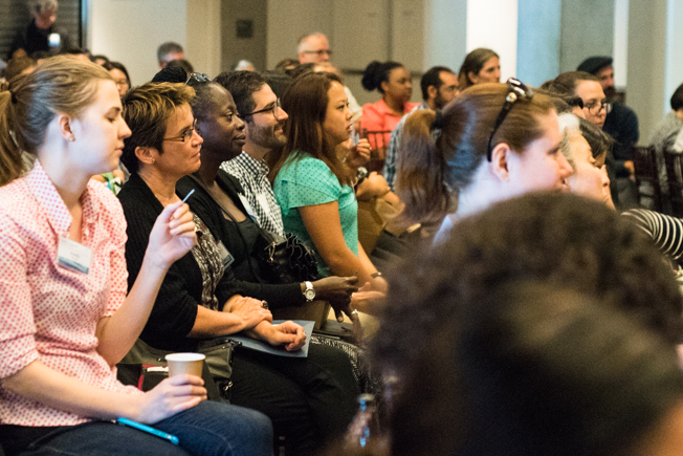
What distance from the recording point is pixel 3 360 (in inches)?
90.4

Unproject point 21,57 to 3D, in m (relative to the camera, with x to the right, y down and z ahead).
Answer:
(-2.33, -1.24, 8.35)

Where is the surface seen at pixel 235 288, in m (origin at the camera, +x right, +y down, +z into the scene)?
(-0.30, 0.17, 3.32)

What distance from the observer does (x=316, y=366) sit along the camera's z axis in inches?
128

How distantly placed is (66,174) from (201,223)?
78cm

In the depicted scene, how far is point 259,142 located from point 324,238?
1.40 ft

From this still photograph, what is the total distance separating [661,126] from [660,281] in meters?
6.74

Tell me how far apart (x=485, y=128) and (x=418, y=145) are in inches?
10.3

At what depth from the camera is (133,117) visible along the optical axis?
3128 millimetres

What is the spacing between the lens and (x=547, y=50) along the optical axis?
34.1 feet

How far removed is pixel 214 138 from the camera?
3528 mm

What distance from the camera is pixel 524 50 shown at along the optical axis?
35.0 feet

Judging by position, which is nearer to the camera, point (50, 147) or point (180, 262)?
point (50, 147)

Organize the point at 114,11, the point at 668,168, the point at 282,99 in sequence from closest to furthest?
1. the point at 282,99
2. the point at 668,168
3. the point at 114,11

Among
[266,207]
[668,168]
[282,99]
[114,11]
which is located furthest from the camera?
[114,11]

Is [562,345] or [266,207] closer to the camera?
[562,345]

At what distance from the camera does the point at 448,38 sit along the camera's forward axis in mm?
12784

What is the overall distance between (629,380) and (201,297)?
8.10 feet

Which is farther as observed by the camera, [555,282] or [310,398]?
[310,398]

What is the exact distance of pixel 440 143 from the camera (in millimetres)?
2835

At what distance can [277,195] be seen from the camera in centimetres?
393

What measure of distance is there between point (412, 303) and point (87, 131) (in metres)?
1.78

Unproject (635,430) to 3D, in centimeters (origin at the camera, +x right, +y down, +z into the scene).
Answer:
(17, 12, 72)
